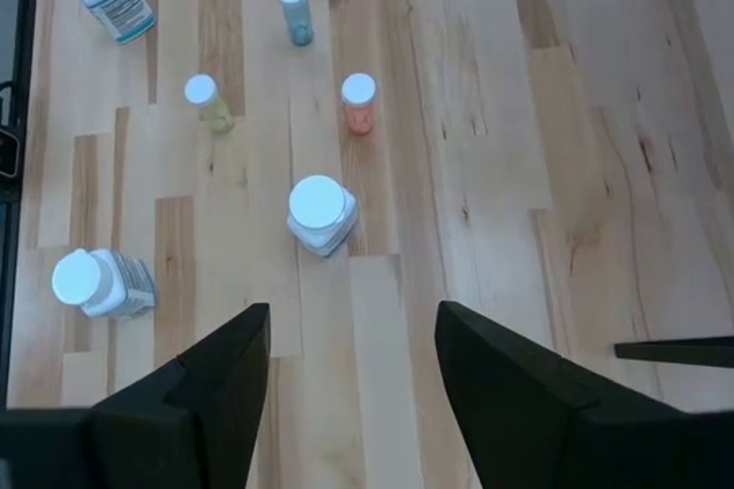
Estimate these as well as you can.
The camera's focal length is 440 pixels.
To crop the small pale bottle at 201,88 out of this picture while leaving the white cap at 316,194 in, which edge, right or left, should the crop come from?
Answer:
Left.
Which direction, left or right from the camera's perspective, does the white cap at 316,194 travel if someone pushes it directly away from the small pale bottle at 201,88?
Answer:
Right.
